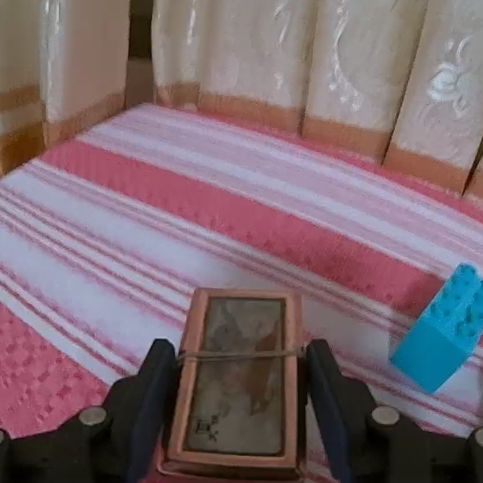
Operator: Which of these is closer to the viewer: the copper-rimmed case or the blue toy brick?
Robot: The copper-rimmed case.
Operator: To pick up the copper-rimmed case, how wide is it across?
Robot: 3.8 cm.
